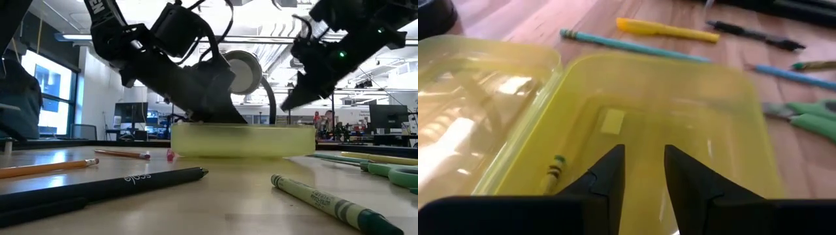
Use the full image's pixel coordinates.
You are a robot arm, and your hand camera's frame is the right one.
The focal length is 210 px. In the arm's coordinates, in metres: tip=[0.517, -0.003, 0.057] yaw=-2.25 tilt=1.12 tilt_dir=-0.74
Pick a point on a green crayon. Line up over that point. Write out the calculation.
Green crayon: pixel (553, 171)
Where the gripper would land: (635, 194)
Gap right in the image ≈ -0.055 m
Gap up in the image ≈ 0.011 m
Image right, in the arm's axes = (cos(yaw), sin(yaw)) = (cos(-2.25), sin(-2.25)) = (-0.628, -0.778)
Image up, in the arm's axes = (-sin(yaw), cos(yaw)) = (0.778, -0.628)
Move = gap right × image right + gap up × image up = -0.055 × (-0.628, -0.778) + 0.011 × (0.778, -0.628) = (0.043, 0.036) m
Target = tip + move = (0.517, -0.003) + (0.043, 0.036) = (0.560, 0.033) m
Distance to move = √(0.043² + 0.036²) = 0.056 m
Already lined up (within 0.02 m)? 0.056 ≥ 0.02, so no
